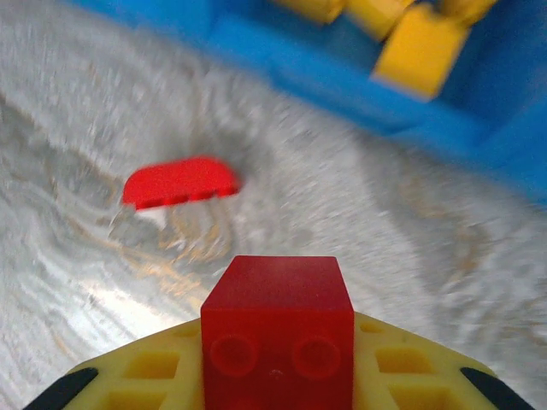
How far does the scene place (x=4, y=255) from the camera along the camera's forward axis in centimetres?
22.2

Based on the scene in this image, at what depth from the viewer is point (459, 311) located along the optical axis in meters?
0.204

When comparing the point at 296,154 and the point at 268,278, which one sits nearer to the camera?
the point at 268,278

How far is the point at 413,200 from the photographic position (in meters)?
0.202

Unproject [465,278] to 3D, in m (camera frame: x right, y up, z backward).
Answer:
(0.117, -0.045, -0.203)

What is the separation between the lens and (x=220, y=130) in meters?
0.207

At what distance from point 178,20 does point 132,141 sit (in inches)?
3.81

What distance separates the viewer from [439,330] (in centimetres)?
20.6

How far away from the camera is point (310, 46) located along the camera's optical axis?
0.645ft

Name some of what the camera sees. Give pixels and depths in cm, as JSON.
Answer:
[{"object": "red lego", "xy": [278, 299], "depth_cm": 7.0}]

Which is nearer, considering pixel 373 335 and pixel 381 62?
pixel 373 335

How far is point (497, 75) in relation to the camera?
0.557 ft

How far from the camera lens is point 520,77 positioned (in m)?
0.147

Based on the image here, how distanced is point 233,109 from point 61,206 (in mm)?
130

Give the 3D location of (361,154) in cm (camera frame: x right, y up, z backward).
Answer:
(5.2, 3.1, -20.2)

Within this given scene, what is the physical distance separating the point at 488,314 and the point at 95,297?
251mm

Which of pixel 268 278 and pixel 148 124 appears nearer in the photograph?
pixel 268 278

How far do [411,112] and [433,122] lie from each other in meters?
0.011
